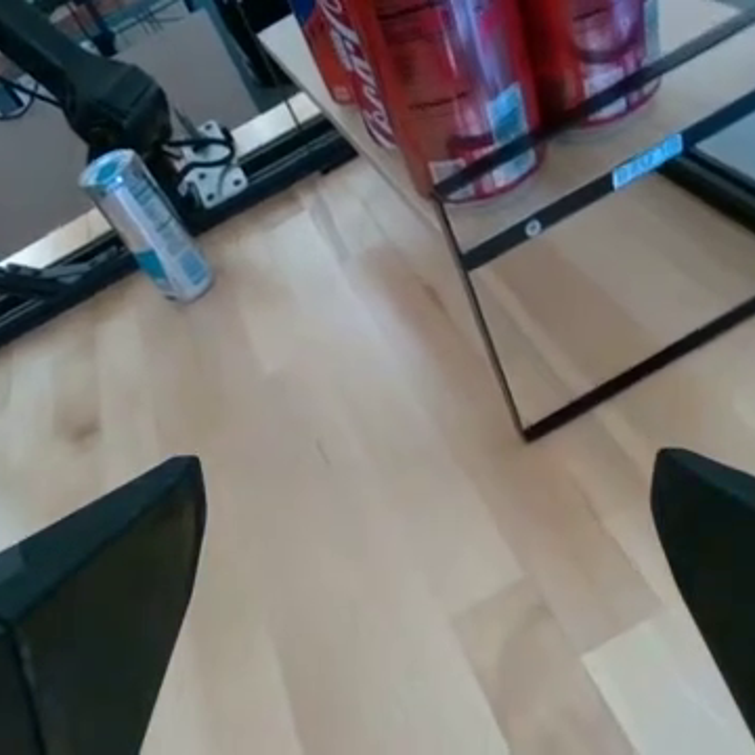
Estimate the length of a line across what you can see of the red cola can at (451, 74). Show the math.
Real size: about 6.0 cm
Edges: (384, 98), (524, 50)
Size in pixels = sqrt((524 - 384)^2 + (98 - 50)^2) = 148 px
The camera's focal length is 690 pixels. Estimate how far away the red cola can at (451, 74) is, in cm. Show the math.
Distance from the camera = focal length * real size / size in pixels = 690 * 6.0 / 148 = 28.0 cm
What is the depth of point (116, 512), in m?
0.08
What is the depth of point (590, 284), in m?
0.47
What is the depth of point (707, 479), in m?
0.09
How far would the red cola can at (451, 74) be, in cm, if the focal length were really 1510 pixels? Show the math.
Distance from the camera = focal length * real size / size in pixels = 1510 * 6.0 / 148 = 61.2 cm
